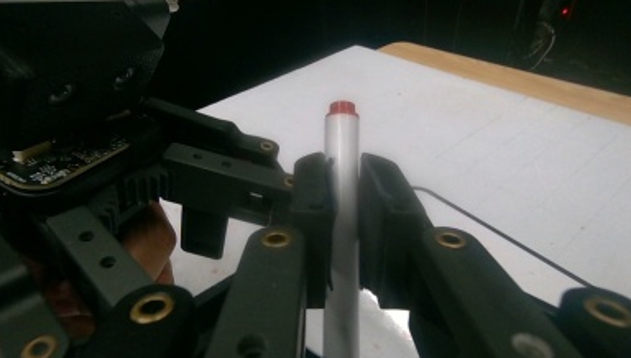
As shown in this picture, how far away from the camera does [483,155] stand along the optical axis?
12.46 inches

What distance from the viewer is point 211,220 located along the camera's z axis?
143 millimetres

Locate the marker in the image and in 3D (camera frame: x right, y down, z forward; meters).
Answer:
[340, 166], at (0.007, -0.003, 0.096)

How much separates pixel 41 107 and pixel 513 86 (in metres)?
0.478

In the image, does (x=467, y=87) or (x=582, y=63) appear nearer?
(x=467, y=87)

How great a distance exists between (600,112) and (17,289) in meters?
0.480

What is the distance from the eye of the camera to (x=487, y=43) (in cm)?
145.6

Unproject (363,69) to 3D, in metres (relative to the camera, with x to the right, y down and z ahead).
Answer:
(0.067, -0.151, 0.491)

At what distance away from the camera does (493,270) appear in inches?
2.37

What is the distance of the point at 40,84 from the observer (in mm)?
89

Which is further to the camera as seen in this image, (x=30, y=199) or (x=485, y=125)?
(x=485, y=125)

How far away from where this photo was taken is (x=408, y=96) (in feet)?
1.371

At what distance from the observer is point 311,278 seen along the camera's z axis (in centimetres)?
7.5

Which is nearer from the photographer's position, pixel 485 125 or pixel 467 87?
pixel 485 125

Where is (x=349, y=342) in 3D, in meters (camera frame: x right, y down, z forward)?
(0.008, 0.038, 0.083)

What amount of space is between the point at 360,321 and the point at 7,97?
0.187 m

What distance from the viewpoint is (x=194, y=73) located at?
39.14 inches
